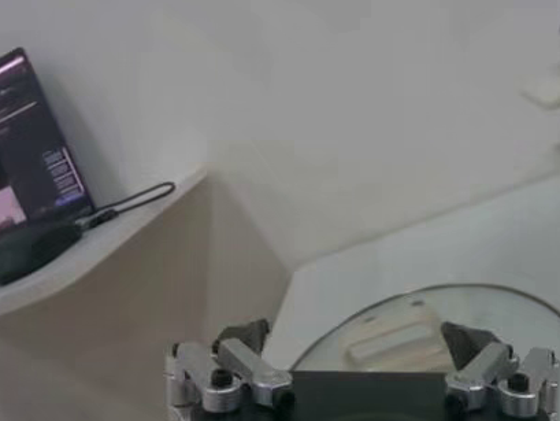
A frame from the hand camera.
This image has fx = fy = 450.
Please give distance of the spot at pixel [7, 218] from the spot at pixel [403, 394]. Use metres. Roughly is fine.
0.77

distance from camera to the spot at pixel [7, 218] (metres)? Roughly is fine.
0.76

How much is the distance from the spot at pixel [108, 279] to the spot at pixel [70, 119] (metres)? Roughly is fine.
0.28

